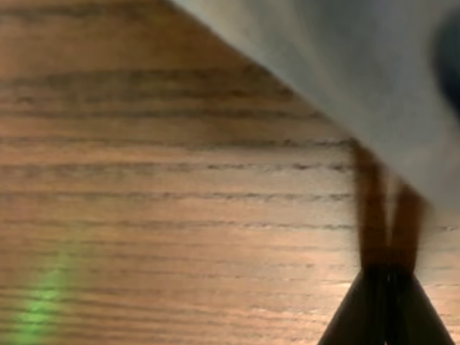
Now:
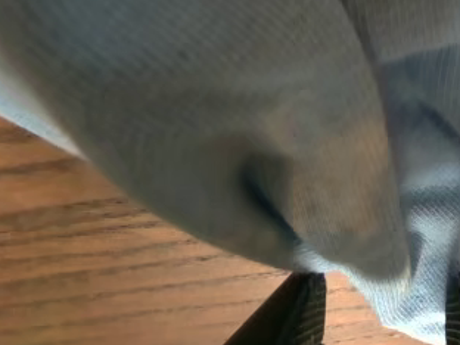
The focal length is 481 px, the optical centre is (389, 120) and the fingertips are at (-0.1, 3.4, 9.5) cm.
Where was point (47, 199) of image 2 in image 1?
[110, 61]
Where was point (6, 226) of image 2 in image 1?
[56, 92]
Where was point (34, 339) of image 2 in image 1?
[84, 235]
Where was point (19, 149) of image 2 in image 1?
out of view
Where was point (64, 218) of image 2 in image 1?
[129, 90]
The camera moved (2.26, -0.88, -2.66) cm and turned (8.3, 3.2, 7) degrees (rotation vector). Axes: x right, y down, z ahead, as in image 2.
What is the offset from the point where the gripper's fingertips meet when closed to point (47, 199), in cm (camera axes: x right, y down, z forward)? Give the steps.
In image 1: (110, 61)
Lens distortion: small
With the camera's turn undone = (110, 61) rotated by (-8.3, -3.2, -7) degrees = (73, 167)
Shift in y = 167 - 199 = -32 px
Pixels from centre = 167 - 120 = 47 px
Depth = (focal length * move down - pixels from centre * move ahead) / shift = (481 * (-0.88) - 47 * (-2.66)) / (-32) = (-423.28 - (-125.02)) / (-32) = -298.26 / (-32) = 9.3 cm
Right of the camera = (x - centre x) * depth / focal length = (47 - 389) * 9.3 / 481 = -6.6 cm
Down from the camera = (y - centre y) * depth / focal length = (199 - 120) * 9.3 / 481 = 1.5 cm
Offset = (right, down, depth) - fingertips = (-6.6, 1.5, 9.3) - (-0.1, 3.4, 9.5) = (-6.5, -1.9, -0.2) cm
If I closed now, would that point be between the fingertips? no
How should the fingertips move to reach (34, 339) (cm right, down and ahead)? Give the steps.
In image 1: (84, 235)
Lens distortion: small
With the camera's turn undone = (84, 235) rotated by (-8.3, -3.2, -7) degrees = (49, 360)
Shift in y = 360 - 339 = 21 px
Pixels from centre = 360 - 120 = 240 px
Depth = (focal length * move down - pixels from centre * move ahead) / shift = (481 * (-0.88) - 240 * (-2.66)) / 21 = (-423.28 - (-638.4)) / 21 = 215.12 / 21 = 10.2 cm
Right of the camera = (x - centre x) * depth / focal length = (34 - 389) * 10.2 / 481 = -7.5 cm
Down from the camera = (y - centre y) * depth / focal length = (339 - 120) * 10.2 / 481 = 4.6 cm
Offset = (right, down, depth) - fingertips = (-7.5, 4.6, 10.2) - (-0.1, 3.4, 9.5) = (-7.4, 1.2, 0.7) cm
If I closed now, would that point be between the fingertips? no
